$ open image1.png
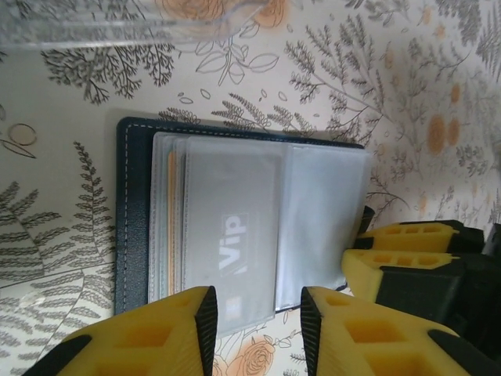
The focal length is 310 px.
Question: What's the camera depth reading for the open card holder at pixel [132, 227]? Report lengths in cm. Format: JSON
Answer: {"result_cm": 12.0}

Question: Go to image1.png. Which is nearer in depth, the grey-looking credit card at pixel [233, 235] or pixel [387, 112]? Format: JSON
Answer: {"result": "grey-looking credit card at pixel [233, 235]"}

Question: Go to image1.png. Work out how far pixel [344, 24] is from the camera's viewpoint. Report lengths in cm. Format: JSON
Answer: {"result_cm": 19.2}

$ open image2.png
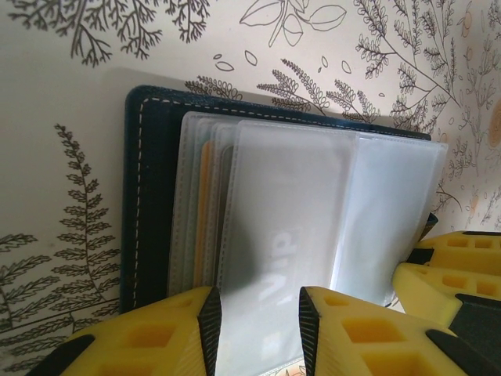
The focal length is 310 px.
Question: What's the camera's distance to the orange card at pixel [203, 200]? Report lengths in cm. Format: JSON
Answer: {"result_cm": 8.6}

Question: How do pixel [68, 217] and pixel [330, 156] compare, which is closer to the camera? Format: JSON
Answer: {"result": "pixel [68, 217]"}

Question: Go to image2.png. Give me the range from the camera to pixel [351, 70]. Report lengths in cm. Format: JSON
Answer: {"result_cm": 12.5}

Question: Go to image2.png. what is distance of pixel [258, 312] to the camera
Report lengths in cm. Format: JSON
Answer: {"result_cm": 10.8}

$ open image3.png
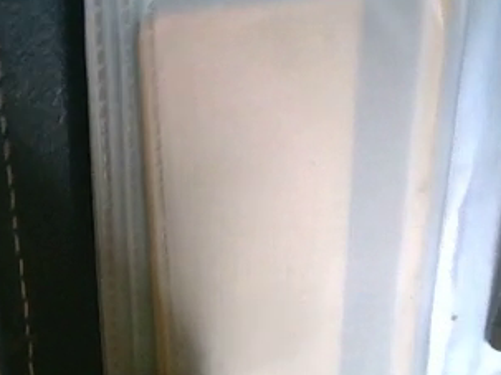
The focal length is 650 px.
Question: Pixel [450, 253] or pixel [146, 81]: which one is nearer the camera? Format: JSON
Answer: {"result": "pixel [146, 81]"}

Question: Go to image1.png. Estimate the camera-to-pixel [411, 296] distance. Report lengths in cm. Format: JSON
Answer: {"result_cm": 15.8}

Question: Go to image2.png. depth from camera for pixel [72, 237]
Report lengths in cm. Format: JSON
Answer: {"result_cm": 7.6}

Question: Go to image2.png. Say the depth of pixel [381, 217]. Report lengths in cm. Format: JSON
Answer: {"result_cm": 14.2}

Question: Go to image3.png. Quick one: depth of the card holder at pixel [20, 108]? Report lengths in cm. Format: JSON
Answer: {"result_cm": 7.0}

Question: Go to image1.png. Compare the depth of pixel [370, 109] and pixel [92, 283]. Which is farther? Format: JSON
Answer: {"result": "pixel [370, 109]"}

